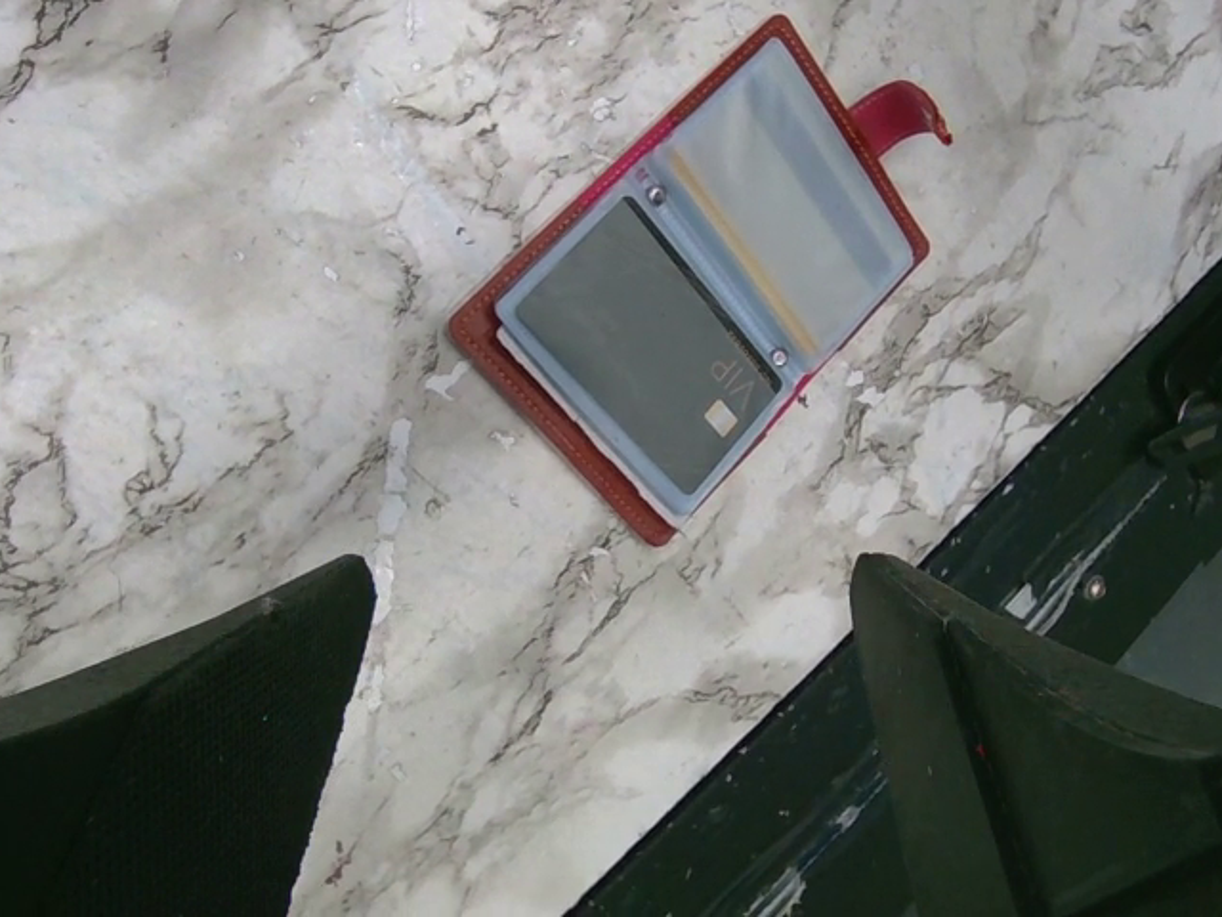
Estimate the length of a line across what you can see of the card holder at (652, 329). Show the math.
Physical size ≈ 9.9 cm
Edges: (623, 155), (825, 358)
Size in pixels = sqrt((825 - 623)^2 + (358 - 155)^2) = 286 px
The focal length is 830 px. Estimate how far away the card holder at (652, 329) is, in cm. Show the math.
Distance = focal length * physical size / size in pixels = 830 * 9.9 / 286 = 28.7 cm
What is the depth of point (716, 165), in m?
0.265
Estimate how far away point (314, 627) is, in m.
0.122
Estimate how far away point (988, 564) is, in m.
0.362
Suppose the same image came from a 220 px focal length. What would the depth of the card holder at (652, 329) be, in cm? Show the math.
Distance = focal length * physical size / size in pixels = 220 * 9.9 / 286 = 7.6 cm
